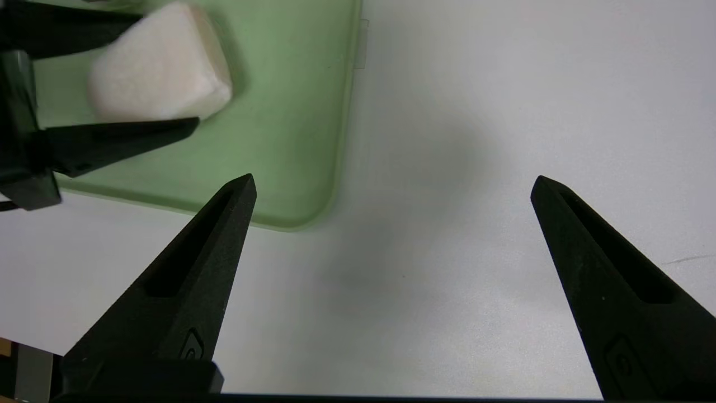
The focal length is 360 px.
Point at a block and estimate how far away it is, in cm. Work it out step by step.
Position in the image: (163, 67)
Edges: (91, 63), (225, 59)
Size in the image = sqrt((225 - 91)^2 + (63 - 59)^2) = 134 px
True size: about 7.8 cm
Distance = focal length * true size / size in the image = 360 * 7.8 / 134 = 21.0 cm
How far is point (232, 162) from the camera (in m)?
0.252
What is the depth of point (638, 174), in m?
0.198
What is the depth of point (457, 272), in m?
0.223
